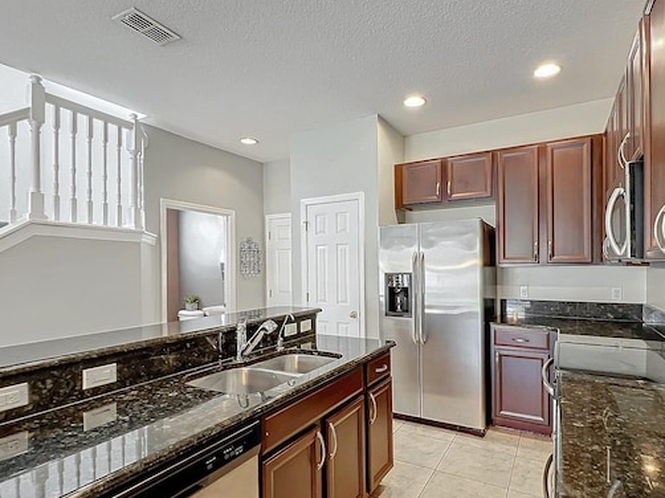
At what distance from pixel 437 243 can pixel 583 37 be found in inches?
68.4

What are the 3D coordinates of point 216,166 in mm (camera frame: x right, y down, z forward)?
(-1462, -1041, 5062)

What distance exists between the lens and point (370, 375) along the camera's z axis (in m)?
2.22

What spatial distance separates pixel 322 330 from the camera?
414 cm

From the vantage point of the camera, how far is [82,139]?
4128 mm

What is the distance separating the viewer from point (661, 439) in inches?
42.6

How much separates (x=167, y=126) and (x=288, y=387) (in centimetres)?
366

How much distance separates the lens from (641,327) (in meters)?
2.94

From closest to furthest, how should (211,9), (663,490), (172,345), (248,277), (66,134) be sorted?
1. (663,490)
2. (172,345)
3. (211,9)
4. (66,134)
5. (248,277)

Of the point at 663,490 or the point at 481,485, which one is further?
the point at 481,485

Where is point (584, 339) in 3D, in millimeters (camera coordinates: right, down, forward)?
(1783, 642, 2618)

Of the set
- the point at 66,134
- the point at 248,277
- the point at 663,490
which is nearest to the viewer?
the point at 663,490

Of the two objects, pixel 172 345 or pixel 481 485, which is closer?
pixel 172 345

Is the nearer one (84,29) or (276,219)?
(84,29)

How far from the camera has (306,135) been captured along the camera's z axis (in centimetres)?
435

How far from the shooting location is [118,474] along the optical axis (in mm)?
956

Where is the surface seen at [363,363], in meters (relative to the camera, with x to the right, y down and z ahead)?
(0.18, 0.65, 2.15)

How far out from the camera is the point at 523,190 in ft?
11.4

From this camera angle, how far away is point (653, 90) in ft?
4.86

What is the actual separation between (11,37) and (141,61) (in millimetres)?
741

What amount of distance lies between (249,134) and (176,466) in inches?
156

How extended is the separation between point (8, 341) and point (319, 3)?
291cm

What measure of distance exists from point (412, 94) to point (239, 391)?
9.12 feet
